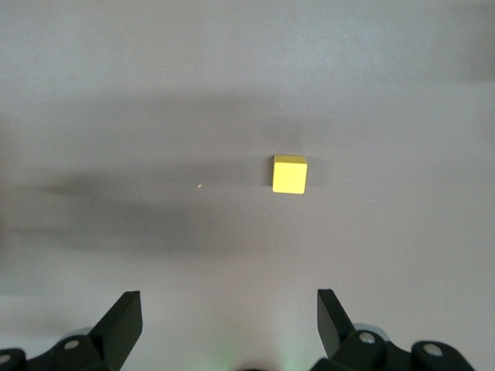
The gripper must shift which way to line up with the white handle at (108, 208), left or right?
Not visible

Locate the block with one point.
(290, 174)

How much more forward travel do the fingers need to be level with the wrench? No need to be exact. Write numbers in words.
Not in view

